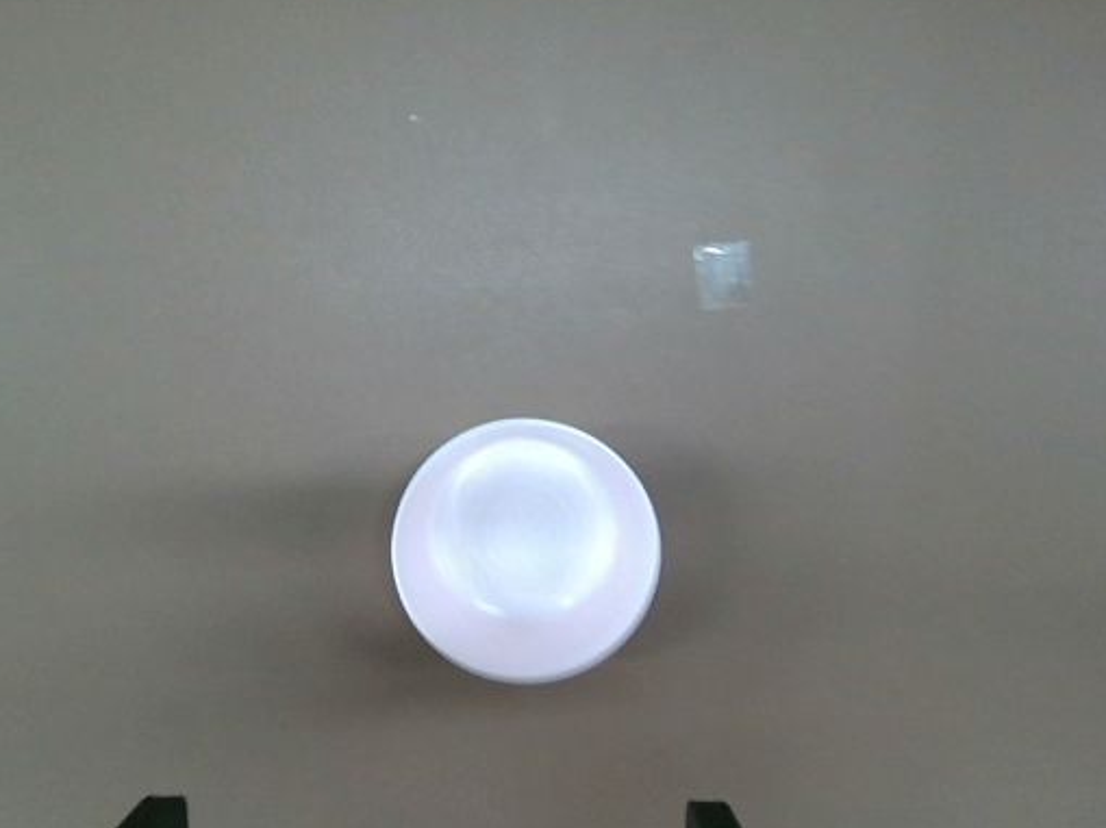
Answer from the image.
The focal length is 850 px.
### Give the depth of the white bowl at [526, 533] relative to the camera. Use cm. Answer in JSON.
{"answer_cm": 42.5}

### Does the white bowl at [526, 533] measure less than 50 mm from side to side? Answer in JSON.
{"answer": false}

